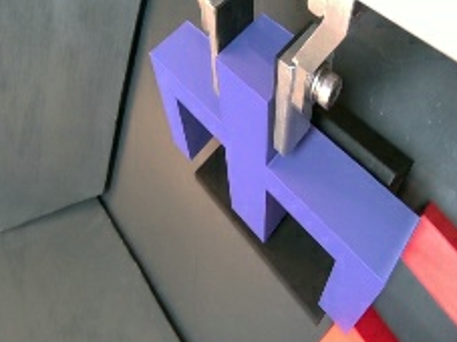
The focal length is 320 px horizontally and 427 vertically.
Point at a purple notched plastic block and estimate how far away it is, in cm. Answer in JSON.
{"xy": [361, 224], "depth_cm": 13.6}
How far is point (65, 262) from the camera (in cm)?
37.8
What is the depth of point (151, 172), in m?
0.339
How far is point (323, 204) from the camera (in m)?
0.140
